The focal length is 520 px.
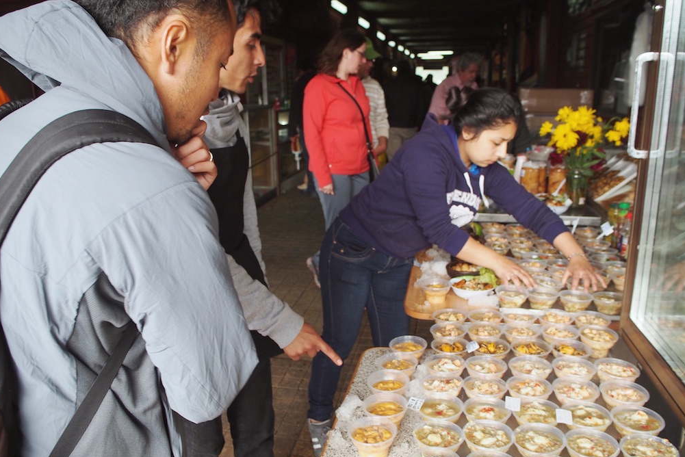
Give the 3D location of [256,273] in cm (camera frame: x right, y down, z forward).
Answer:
(-37, 20, 226)

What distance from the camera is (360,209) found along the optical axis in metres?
2.68

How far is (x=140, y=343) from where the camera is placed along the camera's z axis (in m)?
1.04

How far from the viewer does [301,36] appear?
30.7ft

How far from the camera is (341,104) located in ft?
14.1

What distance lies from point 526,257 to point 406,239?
2.55 feet

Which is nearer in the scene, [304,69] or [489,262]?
[489,262]

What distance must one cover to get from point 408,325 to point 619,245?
1.25m

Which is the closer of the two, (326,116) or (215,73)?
(215,73)

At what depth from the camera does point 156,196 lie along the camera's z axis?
0.87 m

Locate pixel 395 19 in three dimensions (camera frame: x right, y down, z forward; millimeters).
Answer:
(1629, -6380, 15882)

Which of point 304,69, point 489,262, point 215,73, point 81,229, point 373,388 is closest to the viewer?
point 81,229

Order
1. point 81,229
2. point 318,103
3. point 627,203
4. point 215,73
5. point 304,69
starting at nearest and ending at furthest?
point 81,229 → point 215,73 → point 627,203 → point 318,103 → point 304,69

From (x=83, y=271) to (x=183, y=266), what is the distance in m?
0.16

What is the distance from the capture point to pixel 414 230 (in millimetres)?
2529

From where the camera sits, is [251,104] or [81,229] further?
[251,104]

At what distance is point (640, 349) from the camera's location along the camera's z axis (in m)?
1.75

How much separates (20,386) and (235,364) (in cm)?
39

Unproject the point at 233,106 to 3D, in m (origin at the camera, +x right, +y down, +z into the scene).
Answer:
(-0.43, -0.48, 2.05)

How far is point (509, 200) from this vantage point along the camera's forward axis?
109 inches

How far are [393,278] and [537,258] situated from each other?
82 centimetres

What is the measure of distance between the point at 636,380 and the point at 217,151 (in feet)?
6.18

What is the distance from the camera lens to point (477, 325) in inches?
86.0
